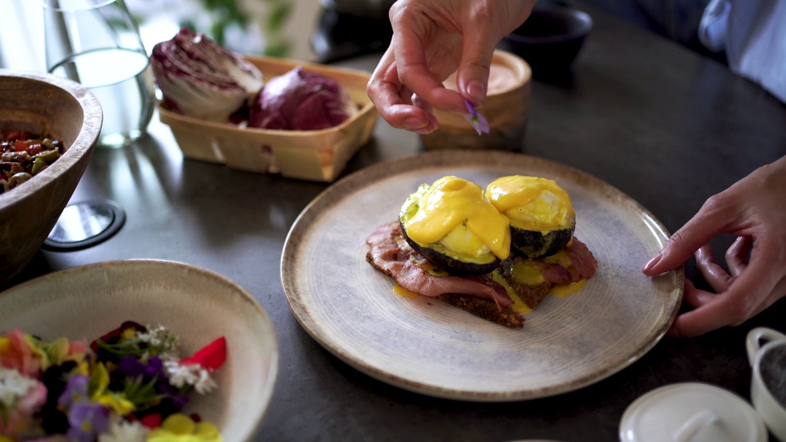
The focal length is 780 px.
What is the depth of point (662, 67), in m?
0.90
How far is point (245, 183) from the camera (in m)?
0.72
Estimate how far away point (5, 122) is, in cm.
62.2
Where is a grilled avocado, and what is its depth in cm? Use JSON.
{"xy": [455, 226], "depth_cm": 55.0}
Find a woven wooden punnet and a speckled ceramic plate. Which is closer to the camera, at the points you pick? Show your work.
Woven wooden punnet: at (280, 143), depth ≈ 67.9 cm
Speckled ceramic plate: at (457, 333), depth ≈ 54.4 cm
Comparison: 54.4 < 67.9
Answer: speckled ceramic plate
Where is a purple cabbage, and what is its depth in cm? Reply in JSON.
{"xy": [204, 77], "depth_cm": 70.6}
